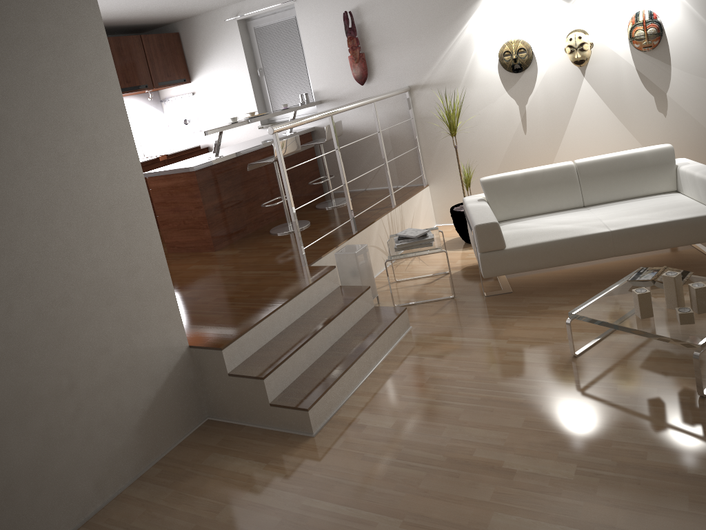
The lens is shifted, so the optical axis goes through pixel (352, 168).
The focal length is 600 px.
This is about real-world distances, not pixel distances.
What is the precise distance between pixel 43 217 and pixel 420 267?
324 centimetres

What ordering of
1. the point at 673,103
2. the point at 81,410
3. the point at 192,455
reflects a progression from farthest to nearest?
the point at 673,103
the point at 192,455
the point at 81,410

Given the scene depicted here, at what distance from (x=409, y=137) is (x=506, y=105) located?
1077mm

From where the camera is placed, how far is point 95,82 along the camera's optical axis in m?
3.06

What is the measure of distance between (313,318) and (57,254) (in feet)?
5.28

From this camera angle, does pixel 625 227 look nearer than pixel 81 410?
No

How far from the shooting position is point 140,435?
3085 millimetres

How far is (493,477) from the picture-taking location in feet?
8.28

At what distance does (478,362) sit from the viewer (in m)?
3.46

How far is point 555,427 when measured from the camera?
2.76m

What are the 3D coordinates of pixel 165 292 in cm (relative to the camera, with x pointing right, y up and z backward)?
(-103, -68, -331)

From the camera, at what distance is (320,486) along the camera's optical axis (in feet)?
8.84

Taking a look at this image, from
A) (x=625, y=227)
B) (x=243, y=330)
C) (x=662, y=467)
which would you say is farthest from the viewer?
(x=625, y=227)

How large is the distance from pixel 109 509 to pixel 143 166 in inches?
179

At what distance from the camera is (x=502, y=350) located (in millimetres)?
3543

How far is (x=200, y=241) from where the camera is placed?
546 centimetres

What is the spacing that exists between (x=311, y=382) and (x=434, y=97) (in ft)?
11.5

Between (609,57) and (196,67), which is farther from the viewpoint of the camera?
(196,67)

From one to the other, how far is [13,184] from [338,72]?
4.27m

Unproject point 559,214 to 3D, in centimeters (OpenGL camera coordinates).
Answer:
(155, -35, -454)

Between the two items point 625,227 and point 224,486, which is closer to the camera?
point 224,486

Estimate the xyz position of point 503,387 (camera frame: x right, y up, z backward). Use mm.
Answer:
(789, -1146, -3160)

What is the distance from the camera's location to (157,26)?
24.8ft
